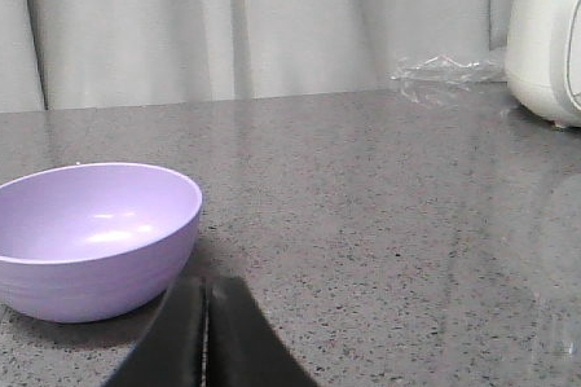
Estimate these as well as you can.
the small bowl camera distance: 40.3 centimetres.
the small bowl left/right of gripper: Left.
